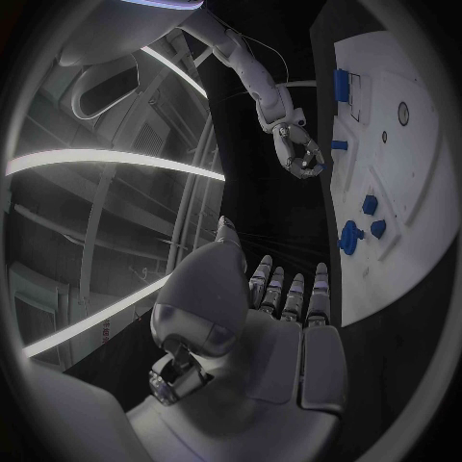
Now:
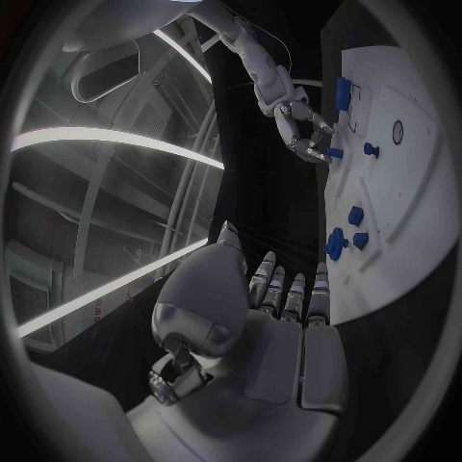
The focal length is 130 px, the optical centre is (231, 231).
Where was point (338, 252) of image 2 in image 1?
[353, 245]
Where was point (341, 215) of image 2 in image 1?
[352, 207]
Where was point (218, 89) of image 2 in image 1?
[214, 102]
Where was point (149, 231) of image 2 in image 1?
[154, 249]
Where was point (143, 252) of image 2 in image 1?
[149, 270]
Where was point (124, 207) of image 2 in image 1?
[128, 226]
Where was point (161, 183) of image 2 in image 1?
[163, 200]
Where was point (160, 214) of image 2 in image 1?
[164, 231]
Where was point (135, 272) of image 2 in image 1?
[142, 291]
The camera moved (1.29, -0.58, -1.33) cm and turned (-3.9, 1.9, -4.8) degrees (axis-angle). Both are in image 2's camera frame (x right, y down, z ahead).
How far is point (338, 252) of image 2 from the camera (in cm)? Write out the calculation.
Same point in image 1: (353, 245)
Lens distortion: too large to triangulate
Depth ≈ 21.1 cm
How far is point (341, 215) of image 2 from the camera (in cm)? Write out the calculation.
Same point in image 1: (352, 207)
Lens distortion: too large to triangulate
Depth ≈ 22.9 cm
